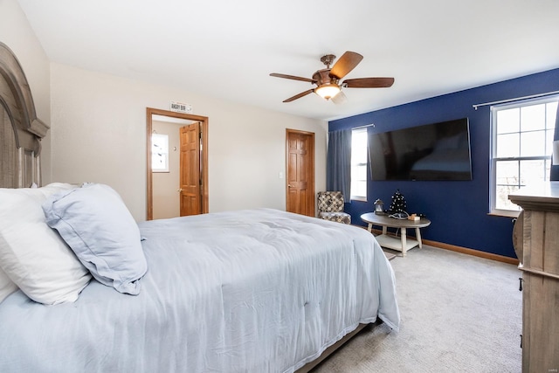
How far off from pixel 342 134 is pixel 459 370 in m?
4.33

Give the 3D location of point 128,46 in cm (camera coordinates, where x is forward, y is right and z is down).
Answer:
(238, -153, -142)

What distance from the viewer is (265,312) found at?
1197 mm

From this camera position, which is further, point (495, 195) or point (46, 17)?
point (495, 195)

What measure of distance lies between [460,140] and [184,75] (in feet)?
13.2

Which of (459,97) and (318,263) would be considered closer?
(318,263)

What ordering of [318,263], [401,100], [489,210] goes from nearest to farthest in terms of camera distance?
[318,263]
[489,210]
[401,100]

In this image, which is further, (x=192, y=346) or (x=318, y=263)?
(x=318, y=263)

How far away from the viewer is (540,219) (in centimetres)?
80

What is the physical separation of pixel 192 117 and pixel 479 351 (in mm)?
4064

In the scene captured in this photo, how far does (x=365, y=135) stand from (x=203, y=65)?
351 cm

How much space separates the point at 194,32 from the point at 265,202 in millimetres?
2989

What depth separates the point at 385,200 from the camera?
179 inches

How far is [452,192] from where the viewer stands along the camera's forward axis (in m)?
3.72

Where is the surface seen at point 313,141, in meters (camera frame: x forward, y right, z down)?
(5.31, 0.76, -1.03)

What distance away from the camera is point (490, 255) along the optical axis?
332cm

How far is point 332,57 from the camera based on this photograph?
250 centimetres

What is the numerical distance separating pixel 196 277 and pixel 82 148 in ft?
9.47

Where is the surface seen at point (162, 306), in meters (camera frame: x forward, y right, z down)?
(0.91, -0.45, 0.46)

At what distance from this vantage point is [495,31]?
2107 mm

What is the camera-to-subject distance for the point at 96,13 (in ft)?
6.23

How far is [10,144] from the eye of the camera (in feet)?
5.08

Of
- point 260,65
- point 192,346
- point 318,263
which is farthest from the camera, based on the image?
point 260,65
